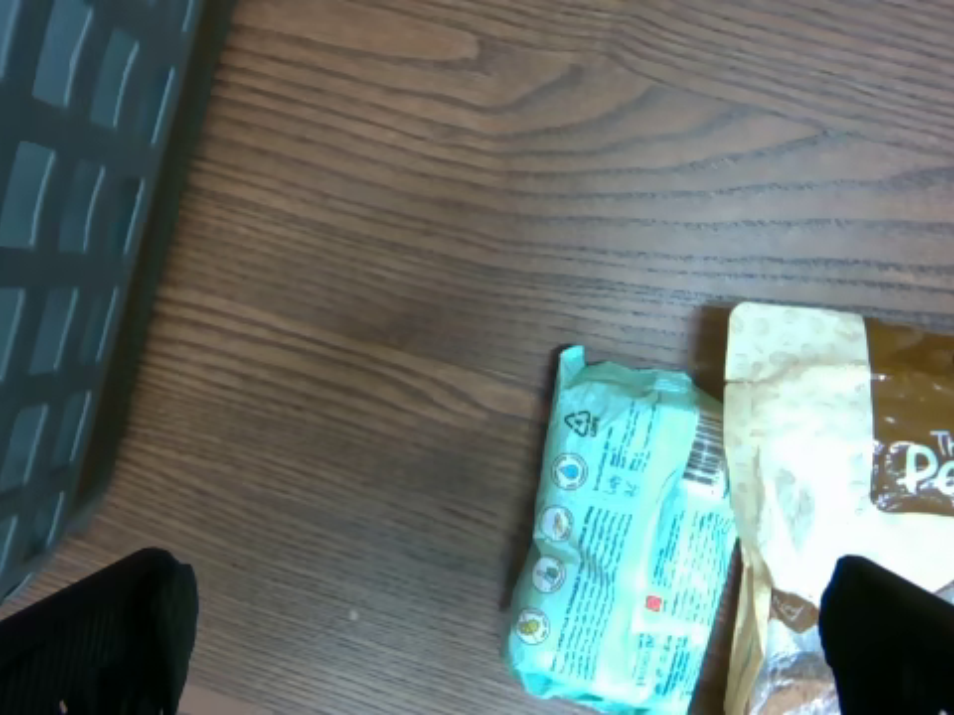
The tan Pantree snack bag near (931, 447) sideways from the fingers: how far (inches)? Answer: Right 5.1 in.
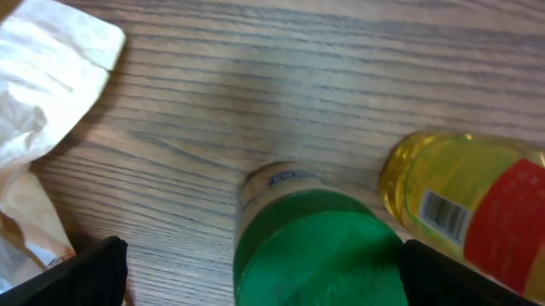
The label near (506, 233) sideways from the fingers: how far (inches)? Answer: Right 3.0 in.
